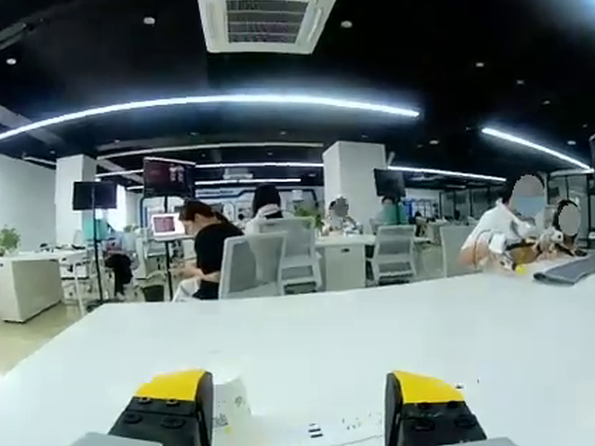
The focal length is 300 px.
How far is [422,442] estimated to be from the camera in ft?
0.191

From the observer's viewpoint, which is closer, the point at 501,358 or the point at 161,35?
the point at 501,358

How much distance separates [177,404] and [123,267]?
17.036 feet

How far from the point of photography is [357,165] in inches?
218.98

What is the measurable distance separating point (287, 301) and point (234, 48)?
2.369m

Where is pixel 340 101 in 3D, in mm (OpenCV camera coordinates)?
(590, -1703, 3868)

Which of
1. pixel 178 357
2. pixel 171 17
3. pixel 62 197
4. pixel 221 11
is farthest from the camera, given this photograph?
pixel 62 197

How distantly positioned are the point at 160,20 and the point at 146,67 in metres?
0.844

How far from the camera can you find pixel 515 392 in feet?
0.831

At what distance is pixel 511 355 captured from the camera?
348 millimetres

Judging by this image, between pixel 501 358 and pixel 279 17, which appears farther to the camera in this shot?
pixel 279 17

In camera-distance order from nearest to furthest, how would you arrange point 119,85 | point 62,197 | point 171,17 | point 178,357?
point 178,357 → point 171,17 → point 119,85 → point 62,197

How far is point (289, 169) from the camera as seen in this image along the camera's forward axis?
5729 mm

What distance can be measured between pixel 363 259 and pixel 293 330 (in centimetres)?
246.7

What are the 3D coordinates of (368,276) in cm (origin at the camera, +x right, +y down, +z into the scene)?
(73.0, 54.1, 294.7)

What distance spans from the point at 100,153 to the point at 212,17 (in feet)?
15.159

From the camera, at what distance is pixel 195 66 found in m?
2.896

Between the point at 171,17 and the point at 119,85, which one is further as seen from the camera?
the point at 119,85

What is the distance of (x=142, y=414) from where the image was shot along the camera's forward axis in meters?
0.070

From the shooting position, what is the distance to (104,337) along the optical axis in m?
0.476

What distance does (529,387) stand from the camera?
25.2 cm

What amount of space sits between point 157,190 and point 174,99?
1340 millimetres

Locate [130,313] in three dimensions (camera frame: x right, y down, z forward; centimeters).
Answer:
(-43.1, 22.6, 65.1)
